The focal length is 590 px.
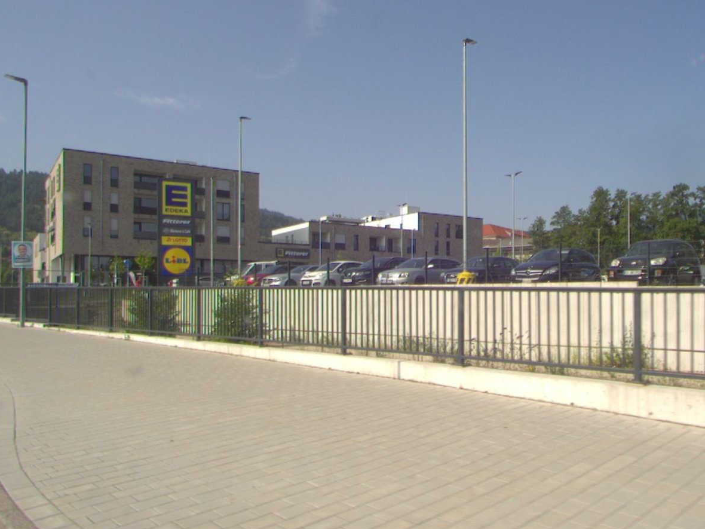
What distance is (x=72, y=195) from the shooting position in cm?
7601

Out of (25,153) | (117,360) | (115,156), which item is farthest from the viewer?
(115,156)

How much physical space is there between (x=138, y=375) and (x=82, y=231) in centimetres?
7319

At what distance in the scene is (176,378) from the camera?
29.7 ft

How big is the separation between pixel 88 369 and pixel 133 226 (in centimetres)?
7305

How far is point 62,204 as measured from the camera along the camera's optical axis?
78.3 meters

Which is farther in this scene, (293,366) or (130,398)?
(293,366)

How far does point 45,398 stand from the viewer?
770 cm

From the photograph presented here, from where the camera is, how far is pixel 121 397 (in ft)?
24.9

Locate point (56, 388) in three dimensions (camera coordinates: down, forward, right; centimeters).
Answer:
(161, 841, -391)

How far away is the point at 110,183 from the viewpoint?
256ft

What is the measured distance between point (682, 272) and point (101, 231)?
2938 inches

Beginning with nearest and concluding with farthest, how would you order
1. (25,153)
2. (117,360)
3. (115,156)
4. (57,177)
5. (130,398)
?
(130,398)
(117,360)
(25,153)
(115,156)
(57,177)

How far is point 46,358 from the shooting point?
11.6 meters

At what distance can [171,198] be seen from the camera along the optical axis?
4409 centimetres

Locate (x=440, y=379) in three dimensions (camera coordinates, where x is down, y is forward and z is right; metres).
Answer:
(1.49, 7.79, 1.20)

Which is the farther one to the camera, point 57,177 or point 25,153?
point 57,177

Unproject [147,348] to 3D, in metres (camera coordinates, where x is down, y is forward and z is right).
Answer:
(1.73, 13.20, -4.32)

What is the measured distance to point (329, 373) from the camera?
9.14 metres

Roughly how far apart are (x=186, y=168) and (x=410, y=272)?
2627 inches

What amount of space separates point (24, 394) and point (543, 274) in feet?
44.2

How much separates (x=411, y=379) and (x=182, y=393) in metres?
3.01

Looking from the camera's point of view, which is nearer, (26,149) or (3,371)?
(3,371)
